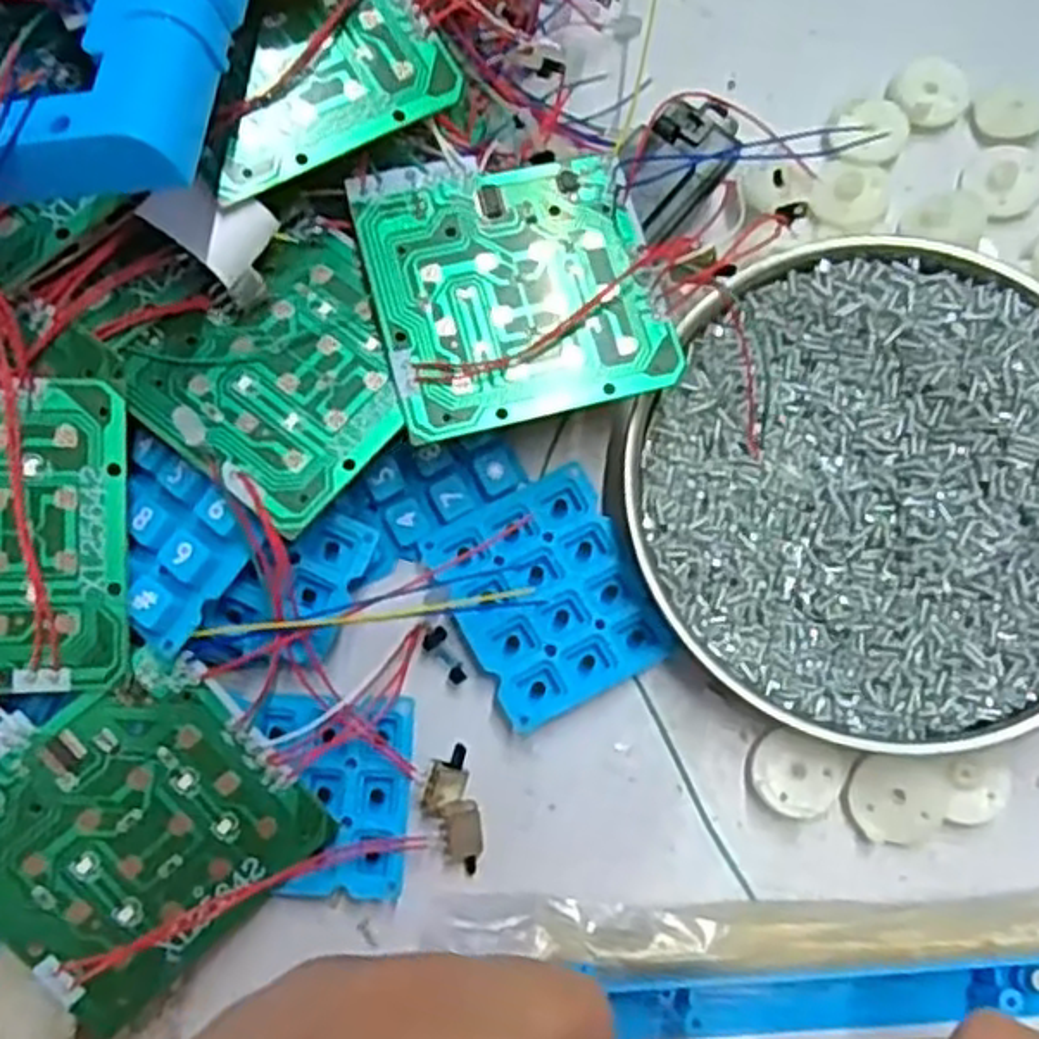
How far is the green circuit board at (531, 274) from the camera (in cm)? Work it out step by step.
Endpoints: (374, 309), (641, 242)
True size ≈ 7.1 cm
Apparent size = √((641 - 374)² + (309 - 242)²) = 275 px
Focal length ≈ 1050 px
Distance = focal length × true size / apparent size = 1050 × 7.1 / 275 = 27.1 cm
